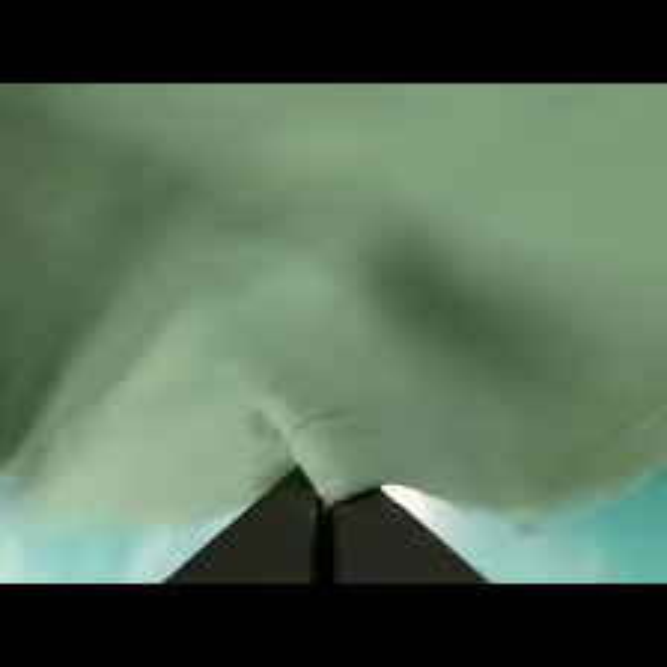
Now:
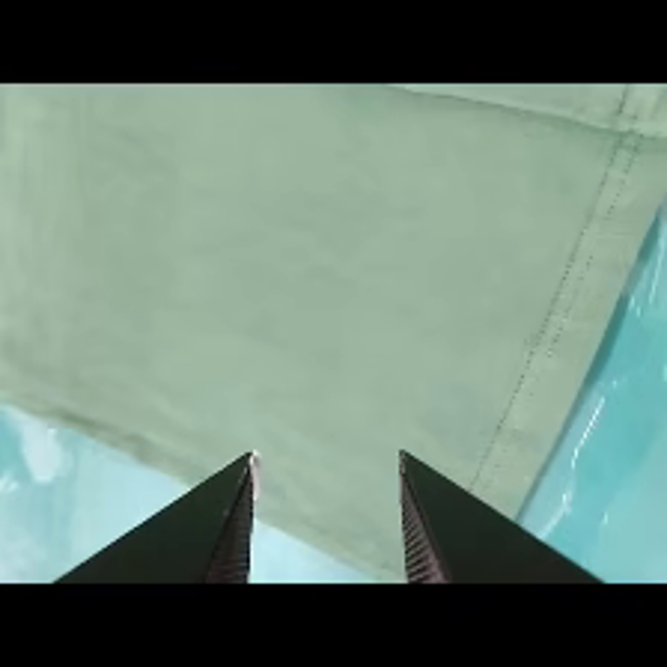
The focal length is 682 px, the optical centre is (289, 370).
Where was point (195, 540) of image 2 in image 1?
on the gripper
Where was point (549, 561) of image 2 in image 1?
on the gripper
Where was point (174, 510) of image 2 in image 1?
on the gripper
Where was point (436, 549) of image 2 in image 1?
on the gripper
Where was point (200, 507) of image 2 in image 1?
on the gripper
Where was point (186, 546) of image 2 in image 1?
on the gripper
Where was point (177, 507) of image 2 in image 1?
on the gripper
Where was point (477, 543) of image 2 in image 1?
on the gripper
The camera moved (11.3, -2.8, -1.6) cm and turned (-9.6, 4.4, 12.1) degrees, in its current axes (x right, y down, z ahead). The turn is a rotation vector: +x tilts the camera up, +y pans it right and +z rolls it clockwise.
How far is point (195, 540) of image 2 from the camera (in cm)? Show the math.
In image 1: it moves with the camera, so can't triangulate
Depth by eye ≈ 11.8 cm
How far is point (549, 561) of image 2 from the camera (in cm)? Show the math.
In image 1: it moves with the camera, so can't triangulate
Depth by eye ≈ 11.2 cm
